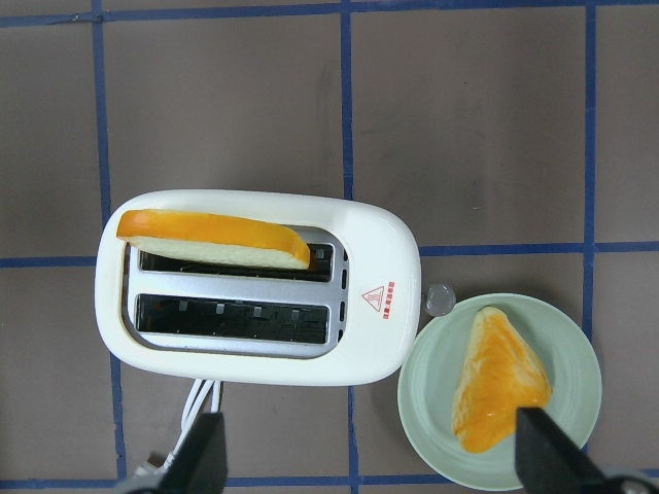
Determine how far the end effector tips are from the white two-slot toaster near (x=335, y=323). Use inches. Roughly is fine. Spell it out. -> six inches
